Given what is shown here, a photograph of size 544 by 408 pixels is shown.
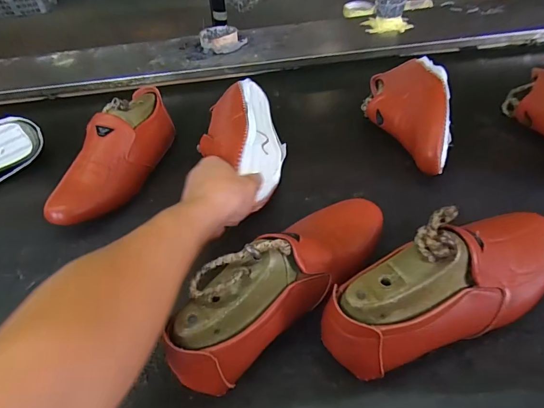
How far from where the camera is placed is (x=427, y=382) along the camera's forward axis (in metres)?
0.338

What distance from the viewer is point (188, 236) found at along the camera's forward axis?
0.316 metres

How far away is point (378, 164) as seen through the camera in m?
0.552

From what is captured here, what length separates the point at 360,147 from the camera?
1.906 feet

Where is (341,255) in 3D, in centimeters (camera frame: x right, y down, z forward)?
(6.5, 4.9, 36.6)

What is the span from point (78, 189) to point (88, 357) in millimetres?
337

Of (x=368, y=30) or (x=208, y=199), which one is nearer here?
(x=208, y=199)

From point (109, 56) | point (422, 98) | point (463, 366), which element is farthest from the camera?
point (109, 56)

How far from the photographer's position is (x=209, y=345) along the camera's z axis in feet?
0.971

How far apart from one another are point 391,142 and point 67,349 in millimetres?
515

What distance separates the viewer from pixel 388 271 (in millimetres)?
320

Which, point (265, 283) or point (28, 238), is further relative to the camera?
point (28, 238)

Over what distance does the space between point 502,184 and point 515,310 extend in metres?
0.221

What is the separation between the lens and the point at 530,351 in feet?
1.168

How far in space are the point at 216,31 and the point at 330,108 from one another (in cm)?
34.4

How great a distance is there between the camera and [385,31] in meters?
0.848

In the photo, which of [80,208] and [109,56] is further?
[109,56]

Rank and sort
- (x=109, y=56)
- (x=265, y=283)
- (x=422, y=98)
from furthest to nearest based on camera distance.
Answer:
1. (x=109, y=56)
2. (x=422, y=98)
3. (x=265, y=283)

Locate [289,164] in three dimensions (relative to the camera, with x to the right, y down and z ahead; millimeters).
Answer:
(24, -57, 551)

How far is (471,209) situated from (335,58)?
470 mm

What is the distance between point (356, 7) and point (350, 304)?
1.043 meters

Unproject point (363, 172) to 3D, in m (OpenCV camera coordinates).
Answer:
(0.127, -0.045, 0.544)

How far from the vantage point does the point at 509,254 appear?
0.375 m
